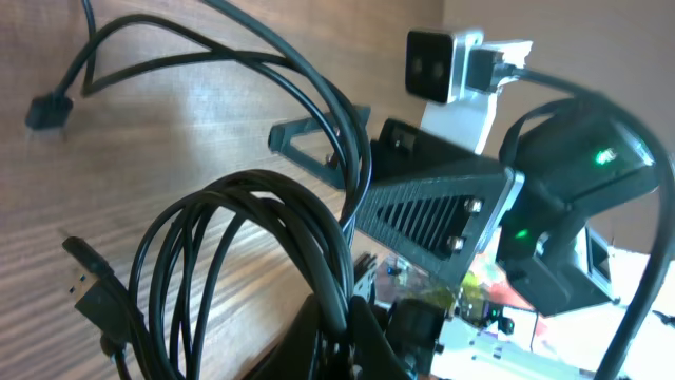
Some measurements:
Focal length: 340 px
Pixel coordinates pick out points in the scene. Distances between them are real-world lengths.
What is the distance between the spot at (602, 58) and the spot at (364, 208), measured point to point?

Roughly 82.1cm.

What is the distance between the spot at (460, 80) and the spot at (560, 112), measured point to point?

Roughly 7.8cm.

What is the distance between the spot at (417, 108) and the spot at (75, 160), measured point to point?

Roughly 66.5cm.

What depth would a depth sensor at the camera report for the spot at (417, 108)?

Maybe 75.0cm.

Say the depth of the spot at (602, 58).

70.3cm or so.

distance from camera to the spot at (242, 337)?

The spot at (242, 337) sits about 35.0cm away.

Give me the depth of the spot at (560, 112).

22.1cm or so.

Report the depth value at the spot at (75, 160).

Somewhere near 19.2cm.

